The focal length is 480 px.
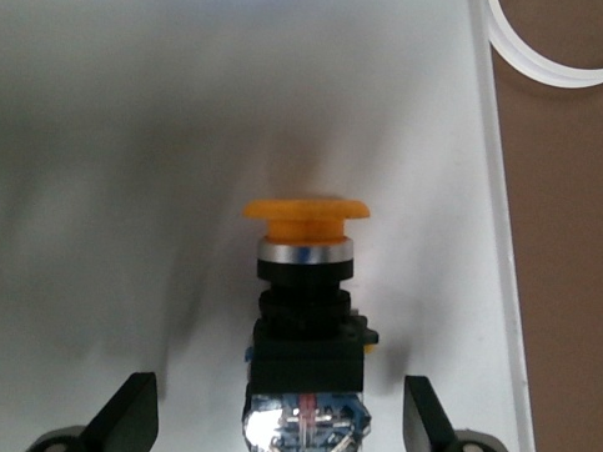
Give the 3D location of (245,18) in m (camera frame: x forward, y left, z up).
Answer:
(0.160, 0.019, 0.069)

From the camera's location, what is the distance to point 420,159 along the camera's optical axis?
16.4 cm

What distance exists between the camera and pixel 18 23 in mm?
156

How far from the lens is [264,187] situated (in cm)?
16.0

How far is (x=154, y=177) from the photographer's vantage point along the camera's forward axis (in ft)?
0.519

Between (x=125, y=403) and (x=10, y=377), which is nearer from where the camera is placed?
(x=125, y=403)

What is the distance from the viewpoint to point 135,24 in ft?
0.518

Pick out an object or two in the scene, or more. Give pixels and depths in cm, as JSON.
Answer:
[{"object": "push button", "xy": [305, 327], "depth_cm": 13.4}]

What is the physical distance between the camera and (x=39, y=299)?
0.516 ft

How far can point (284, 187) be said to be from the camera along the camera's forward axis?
16.1cm

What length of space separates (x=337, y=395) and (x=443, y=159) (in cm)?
8.6

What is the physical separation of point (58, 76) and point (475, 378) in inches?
6.81

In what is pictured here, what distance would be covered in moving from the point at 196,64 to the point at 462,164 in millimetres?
96

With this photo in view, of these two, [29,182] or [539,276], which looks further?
[539,276]

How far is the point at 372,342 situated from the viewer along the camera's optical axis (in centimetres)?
14.0

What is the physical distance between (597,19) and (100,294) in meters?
0.425

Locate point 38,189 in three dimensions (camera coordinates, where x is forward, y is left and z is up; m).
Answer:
(0.157, 0.085, 0.012)

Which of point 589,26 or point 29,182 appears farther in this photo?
point 589,26
